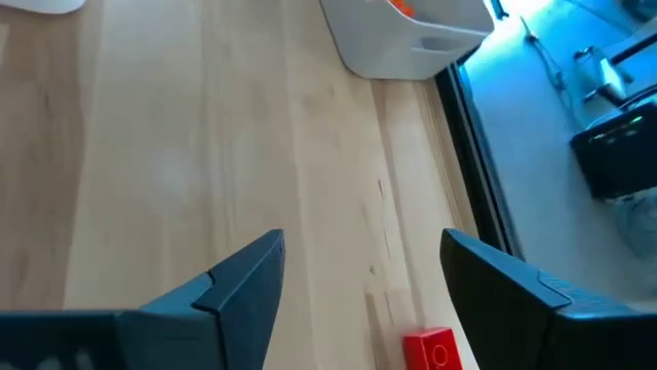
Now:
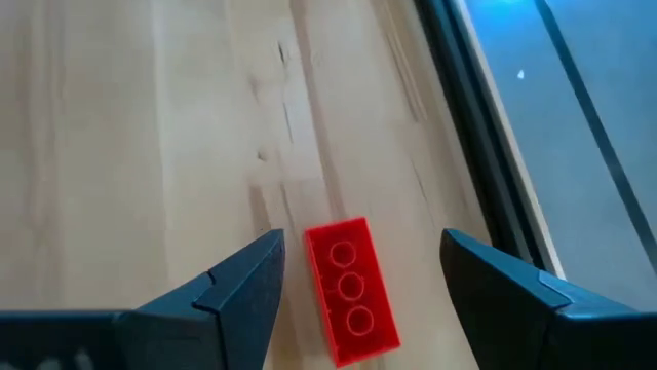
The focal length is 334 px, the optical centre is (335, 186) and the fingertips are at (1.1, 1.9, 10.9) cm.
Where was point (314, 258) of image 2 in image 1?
[426, 359]
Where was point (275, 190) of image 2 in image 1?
[382, 298]
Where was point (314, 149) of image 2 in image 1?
[404, 265]
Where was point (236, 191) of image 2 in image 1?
[357, 298]
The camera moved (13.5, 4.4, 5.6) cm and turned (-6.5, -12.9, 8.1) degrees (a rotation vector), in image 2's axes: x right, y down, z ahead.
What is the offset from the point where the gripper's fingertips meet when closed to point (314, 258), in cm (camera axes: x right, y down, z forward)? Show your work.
Match in image 1: (426, 359)
Lens distortion: small
Without the rotation = (426, 359) rotated by (6.5, 12.9, -8.1) degrees = (529, 307)
Disparity in x = 529 - 314 = 215 px
Pixels from centre = 529 - 335 = 194 px
Depth = (focal length * move right - pixels from centre * move ahead) / disparity = (334 * 13.5 - 194 * 5.6) / 215 = (4509 - 1086.4) / 215 = 3422.6 / 215 = 15.9 cm
Right of the camera = (x - centre x) * depth / focal length = (314 - 335) * 15.9 / 334 = -1.0 cm
Down from the camera = (y - centre y) * depth / focal length = (258 - 186) * 15.9 / 334 = 3.4 cm
Offset = (right, down, depth) - fingertips = (-1.0, 3.4, 15.9) - (1.1, 1.9, 10.9) = (-2.1, 1.5, 5.0) cm
Would closing now pinch that exact spot? no
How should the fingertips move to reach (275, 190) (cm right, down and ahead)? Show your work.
Match in image 1: (382, 298)
Lens distortion: small
Without the rotation = (382, 298) rotated by (6.5, 12.9, -8.1) degrees = (473, 250)
Disparity in x = 473 - 275 = 198 px
Pixels from centre = 473 - 335 = 138 px
Depth = (focal length * move right - pixels from centre * move ahead) / disparity = (334 * 13.5 - 138 * 5.6) / 198 = (4509 - 772.8) / 198 = 3736.2 / 198 = 18.9 cm
Right of the camera = (x - centre x) * depth / focal length = (275 - 335) * 18.9 / 334 = -3.4 cm
Down from the camera = (y - centre y) * depth / focal length = (190 - 186) * 18.9 / 334 = 0.2 cm
Offset = (right, down, depth) - fingertips = (-3.4, 0.2, 18.9) - (1.1, 1.9, 10.9) = (-4.5, -1.7, 8.0) cm
Would closing now pinch that exact spot? no
